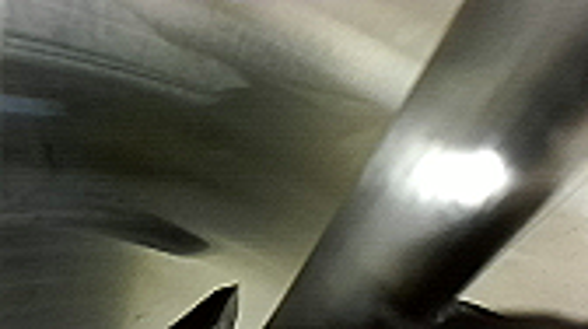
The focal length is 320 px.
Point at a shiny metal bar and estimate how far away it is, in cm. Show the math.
Location: (463, 176)
Endpoints: (387, 139), (524, 223)
Size in the image = √((524 − 387)² + (223 − 139)²) = 161 px
Actual size ≈ 3.6 cm
Depth = focal length × actual size / size in the image = 320 × 3.6 / 161 = 7.2 cm
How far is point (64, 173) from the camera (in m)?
0.113
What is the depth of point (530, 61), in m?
0.064
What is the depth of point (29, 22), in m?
0.090
